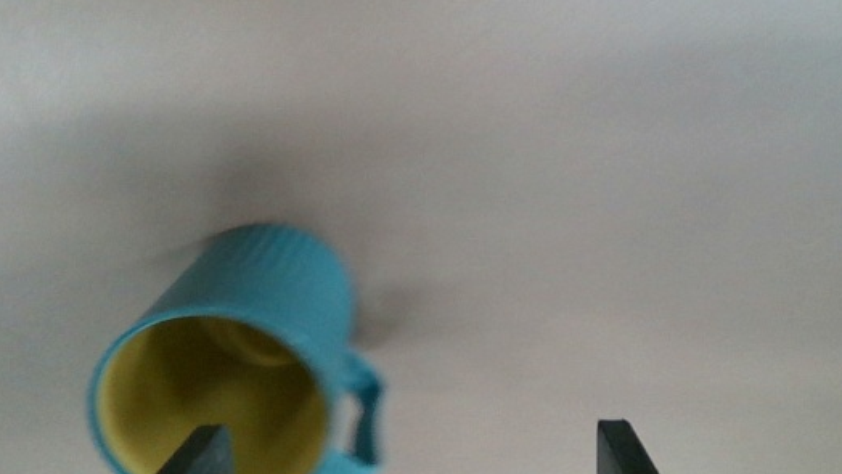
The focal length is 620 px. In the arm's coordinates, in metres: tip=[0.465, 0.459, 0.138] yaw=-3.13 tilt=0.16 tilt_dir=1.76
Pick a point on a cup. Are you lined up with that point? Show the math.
Cup: at (245, 349)
Where the gripper would land: (423, 249)
Error right in the image ≈ -0.088 m
Error up in the image ≈ -0.044 m
Image right, in the arm's axes = (cos(yaw), sin(yaw)) = (cos(-3.13), sin(-3.13)) = (-1.000, -0.012)
Image up, in the arm's axes = (-sin(yaw), cos(yaw)) = (0.012, -1.000)
Move = error right × image right + error up × image up = -0.088 × (-1.000, -0.012) + (-0.044) × (0.012, -1.000) = (0.087, 0.045) m
Goal = tip + move = (0.465, 0.459) + (0.087, 0.045) = (0.552, 0.504) m
Length of the move = √(0.087² + 0.045²) = 0.098 m
Lined up (within 0.02 m)? 0.098 ≥ 0.02, so no
